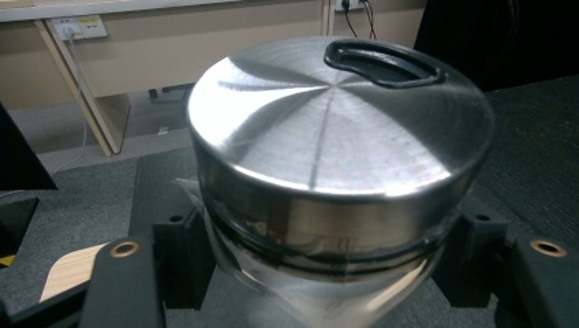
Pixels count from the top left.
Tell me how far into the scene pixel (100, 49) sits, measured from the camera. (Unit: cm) ~125.1 centimeters
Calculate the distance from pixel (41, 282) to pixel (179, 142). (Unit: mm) ~839 millimeters
